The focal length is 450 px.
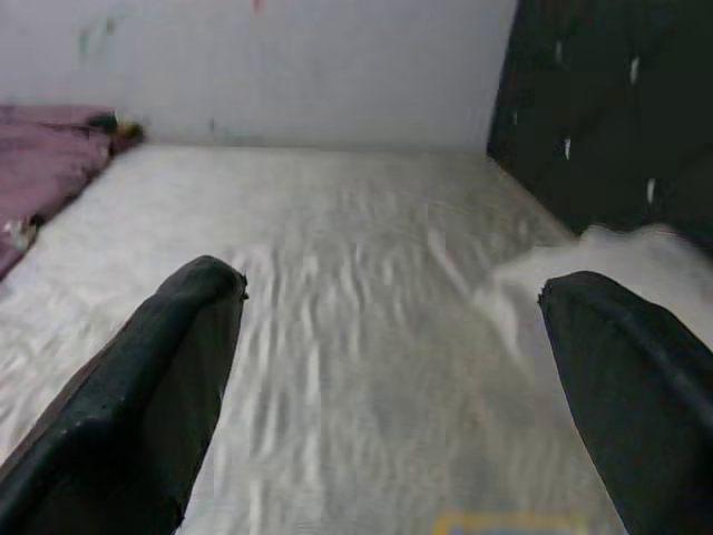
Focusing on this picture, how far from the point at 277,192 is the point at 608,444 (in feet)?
3.552

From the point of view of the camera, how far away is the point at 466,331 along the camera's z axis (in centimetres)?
72.9

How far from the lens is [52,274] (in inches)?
30.87

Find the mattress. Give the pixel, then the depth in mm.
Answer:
(396, 289), 810 mm

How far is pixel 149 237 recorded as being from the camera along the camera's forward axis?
35.50 inches

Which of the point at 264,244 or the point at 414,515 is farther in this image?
the point at 264,244

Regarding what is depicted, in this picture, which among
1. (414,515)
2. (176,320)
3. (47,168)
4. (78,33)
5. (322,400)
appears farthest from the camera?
(78,33)

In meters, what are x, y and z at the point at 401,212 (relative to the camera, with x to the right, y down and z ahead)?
(0.107, -0.119, 1.069)

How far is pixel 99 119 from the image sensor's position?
1210 mm

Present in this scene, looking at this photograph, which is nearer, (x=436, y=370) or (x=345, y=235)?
(x=436, y=370)

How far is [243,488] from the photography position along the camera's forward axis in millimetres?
482

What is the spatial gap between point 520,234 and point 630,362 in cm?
99.7

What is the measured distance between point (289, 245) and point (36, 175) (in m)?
0.612

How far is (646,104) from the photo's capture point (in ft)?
2.642

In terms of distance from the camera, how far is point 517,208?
3.665 feet

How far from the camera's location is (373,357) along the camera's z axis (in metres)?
0.663

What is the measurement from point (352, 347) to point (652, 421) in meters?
0.620

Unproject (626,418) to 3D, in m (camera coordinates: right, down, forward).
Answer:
(0.044, 0.025, 0.074)
